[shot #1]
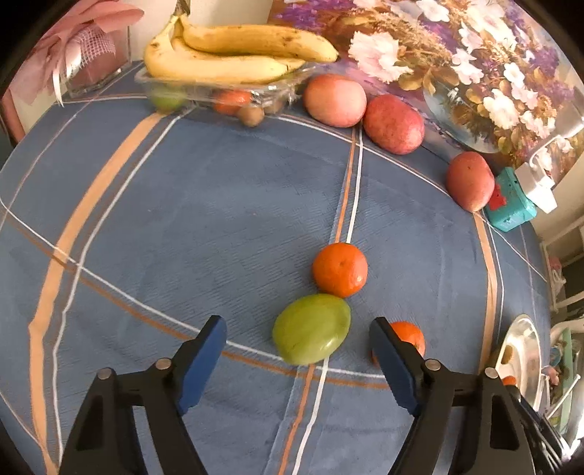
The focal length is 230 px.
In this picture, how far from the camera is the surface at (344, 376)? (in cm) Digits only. 13.7
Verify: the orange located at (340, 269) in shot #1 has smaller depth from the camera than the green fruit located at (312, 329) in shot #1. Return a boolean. False
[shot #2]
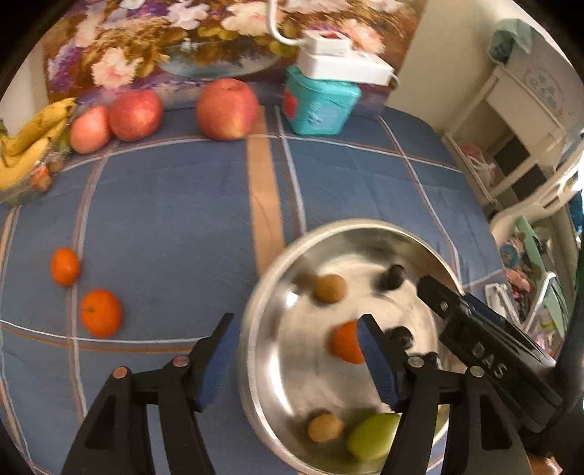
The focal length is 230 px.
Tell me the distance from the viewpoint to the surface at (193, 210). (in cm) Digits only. 18.9
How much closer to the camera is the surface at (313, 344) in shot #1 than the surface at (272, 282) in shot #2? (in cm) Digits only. 4.2
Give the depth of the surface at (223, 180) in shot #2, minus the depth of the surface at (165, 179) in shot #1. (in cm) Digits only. 4.9
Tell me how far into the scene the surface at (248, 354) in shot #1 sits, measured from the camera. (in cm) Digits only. 12.9
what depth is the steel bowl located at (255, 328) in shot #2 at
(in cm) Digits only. 14.1
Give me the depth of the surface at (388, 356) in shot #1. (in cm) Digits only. 8.7
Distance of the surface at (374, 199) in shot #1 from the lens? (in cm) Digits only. 19.5
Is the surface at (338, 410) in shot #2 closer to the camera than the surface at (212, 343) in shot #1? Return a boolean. False
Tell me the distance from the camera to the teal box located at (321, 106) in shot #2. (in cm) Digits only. 22.3
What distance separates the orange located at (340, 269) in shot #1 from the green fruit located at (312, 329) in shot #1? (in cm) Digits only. 4.2
